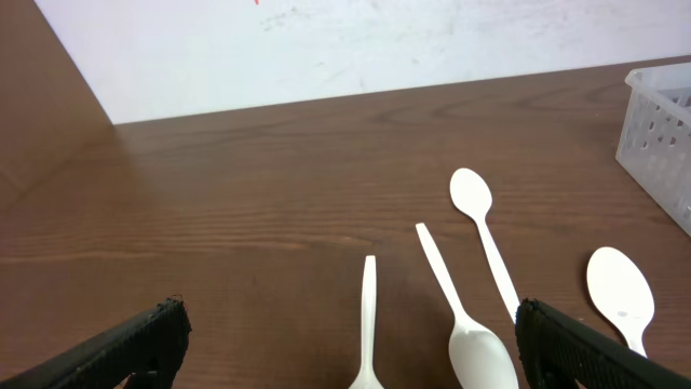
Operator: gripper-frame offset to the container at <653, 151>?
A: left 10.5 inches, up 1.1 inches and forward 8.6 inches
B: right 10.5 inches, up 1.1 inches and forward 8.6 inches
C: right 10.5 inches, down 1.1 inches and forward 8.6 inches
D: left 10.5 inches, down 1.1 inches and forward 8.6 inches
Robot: C
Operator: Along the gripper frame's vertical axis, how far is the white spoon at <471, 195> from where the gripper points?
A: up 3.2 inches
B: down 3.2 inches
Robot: B
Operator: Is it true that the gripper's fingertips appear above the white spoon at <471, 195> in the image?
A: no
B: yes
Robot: A
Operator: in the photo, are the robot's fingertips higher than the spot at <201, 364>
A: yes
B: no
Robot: A
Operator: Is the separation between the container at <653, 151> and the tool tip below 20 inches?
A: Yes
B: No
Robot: A
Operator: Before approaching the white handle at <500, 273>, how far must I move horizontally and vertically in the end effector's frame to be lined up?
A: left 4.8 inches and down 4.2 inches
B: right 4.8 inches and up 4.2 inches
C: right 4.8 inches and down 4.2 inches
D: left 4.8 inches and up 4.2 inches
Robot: C
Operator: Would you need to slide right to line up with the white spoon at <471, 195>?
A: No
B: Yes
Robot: B
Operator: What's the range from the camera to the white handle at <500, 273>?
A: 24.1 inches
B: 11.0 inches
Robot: B
